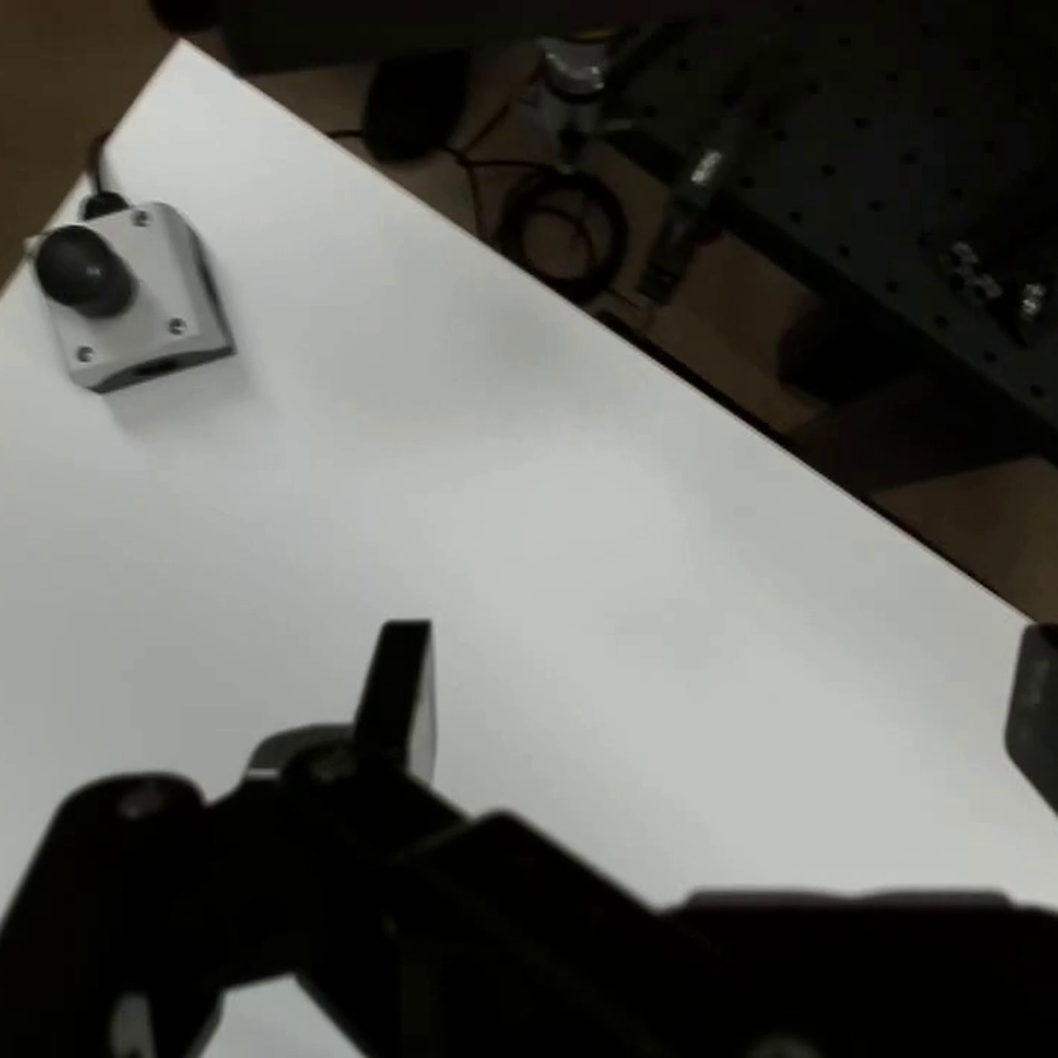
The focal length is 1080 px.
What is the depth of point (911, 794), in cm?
59.8
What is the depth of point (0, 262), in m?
1.363
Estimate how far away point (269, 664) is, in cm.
59.5
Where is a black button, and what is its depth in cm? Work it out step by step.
Location: (124, 296)
Endpoints: (69, 308), (102, 237)
Size in pixels = sqrt((102 - 69)**2 + (308 - 237)**2) = 78 px
Real size ~ 3.7 cm
Distance = focal length * real size / size in pixels = 1080 * 3.7 / 78 = 51.2 cm
